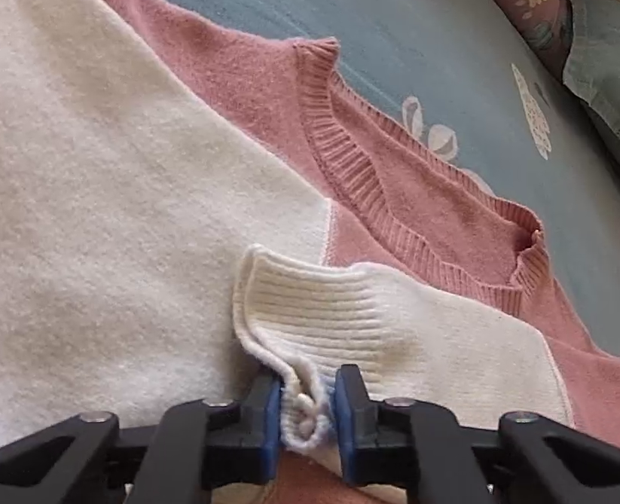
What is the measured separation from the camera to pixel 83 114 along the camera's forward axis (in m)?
0.142

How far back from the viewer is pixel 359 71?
0.293 m

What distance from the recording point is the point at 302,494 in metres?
0.143

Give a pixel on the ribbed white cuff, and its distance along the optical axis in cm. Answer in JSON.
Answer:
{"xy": [318, 324], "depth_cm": 17.2}

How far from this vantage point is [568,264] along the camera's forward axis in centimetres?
43.9

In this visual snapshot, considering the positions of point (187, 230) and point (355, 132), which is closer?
point (187, 230)

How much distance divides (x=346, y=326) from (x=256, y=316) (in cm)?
3.3

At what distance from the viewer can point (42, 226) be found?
0.124 meters

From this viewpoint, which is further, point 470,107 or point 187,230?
point 470,107

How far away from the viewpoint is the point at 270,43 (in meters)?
0.219

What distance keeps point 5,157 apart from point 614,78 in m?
0.768

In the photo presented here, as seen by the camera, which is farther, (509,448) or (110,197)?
(110,197)

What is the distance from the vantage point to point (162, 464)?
0.257 ft

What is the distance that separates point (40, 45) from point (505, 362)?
0.763ft

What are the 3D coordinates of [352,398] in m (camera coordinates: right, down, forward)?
(0.009, 0.031, 0.118)

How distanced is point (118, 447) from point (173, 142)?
0.101m

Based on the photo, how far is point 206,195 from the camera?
168 mm

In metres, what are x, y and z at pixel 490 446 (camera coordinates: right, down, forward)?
(0.032, 0.035, 0.092)
